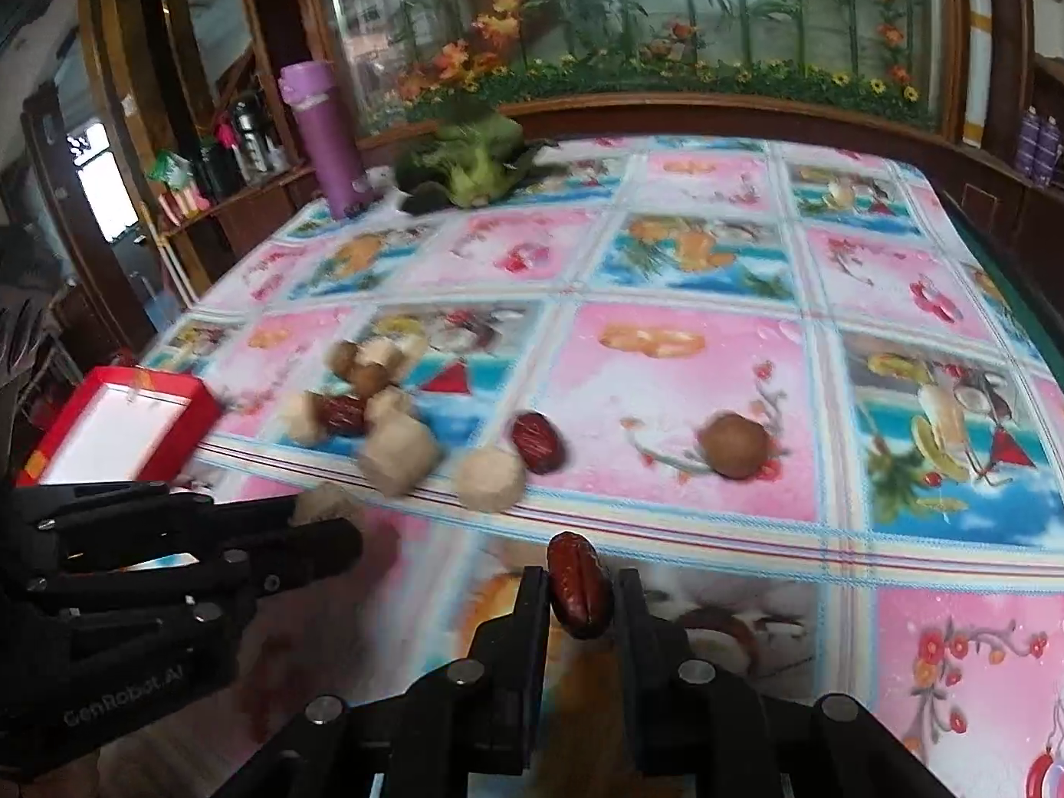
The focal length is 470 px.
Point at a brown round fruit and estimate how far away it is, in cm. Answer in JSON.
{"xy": [737, 443], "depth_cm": 16.3}
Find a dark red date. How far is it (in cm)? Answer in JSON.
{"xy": [583, 605], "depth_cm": 11.5}
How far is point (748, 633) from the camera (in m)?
0.136
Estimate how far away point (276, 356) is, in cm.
28.3
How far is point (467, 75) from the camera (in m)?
0.970
